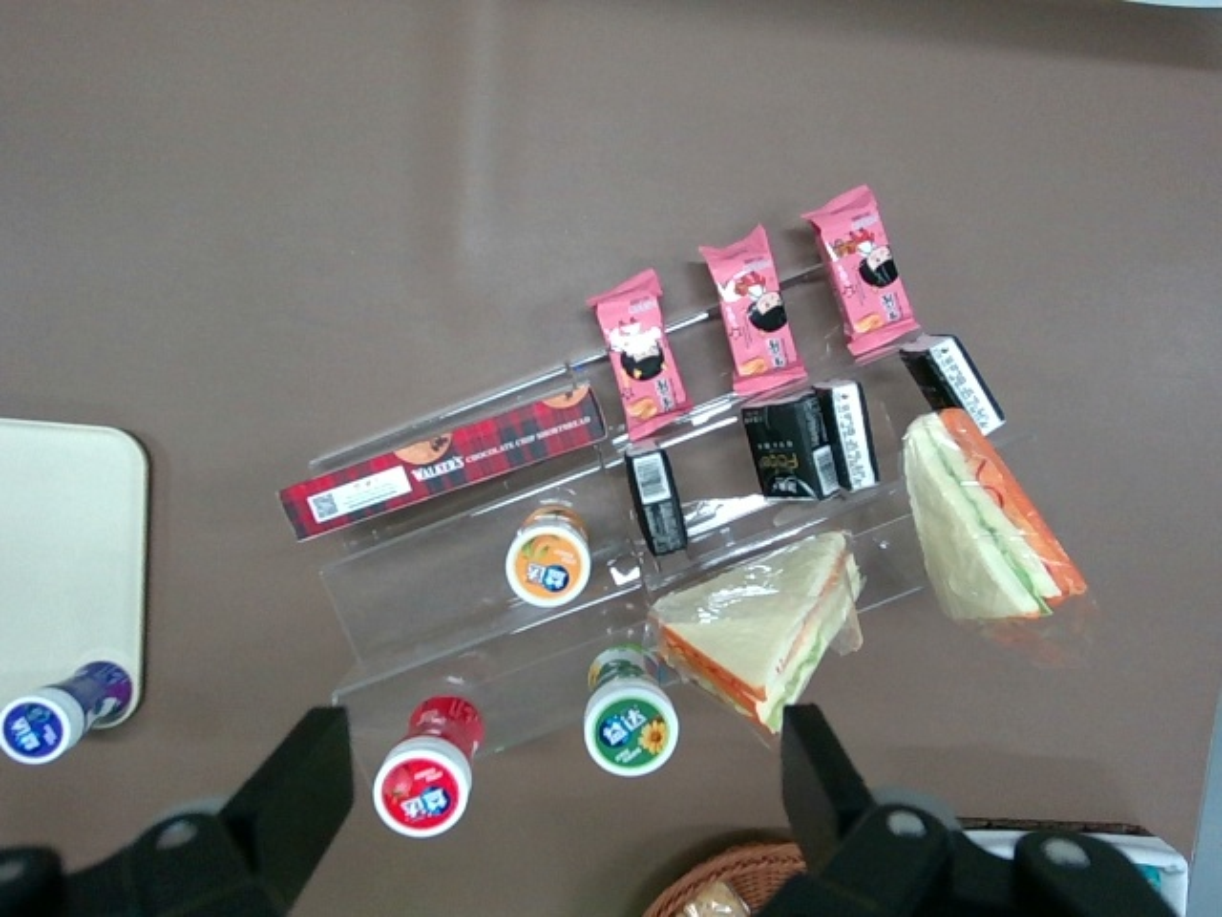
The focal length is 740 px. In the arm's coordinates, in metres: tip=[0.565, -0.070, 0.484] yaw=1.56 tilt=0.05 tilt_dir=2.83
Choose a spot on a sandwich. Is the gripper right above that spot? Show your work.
Sandwich: at (749, 631)
Spot straight below the gripper: (603, 479)
Error right in the picture ≈ 0.087 m
Error up in the picture ≈ -0.071 m
Picture right, in the arm's axes = (cos(yaw), sin(yaw)) = (cos(1.56), sin(1.56)) = (0.011, 1.000)
Picture up, in the arm's axes = (-sin(yaw), cos(yaw)) = (-1.000, 0.011)
Move = error right × picture right + error up × picture up = 0.087 × (0.011, 1.000) + (-0.071) × (-1.000, 0.011) = (0.072, 0.086) m
New position = tip + move = (0.565, -0.070) + (0.072, 0.086) = (0.637, 0.016) m
Distance to move = √(0.072² + 0.086²) = 0.112 m
Lined up (within 0.02 m)? 0.112 ≥ 0.02, so no
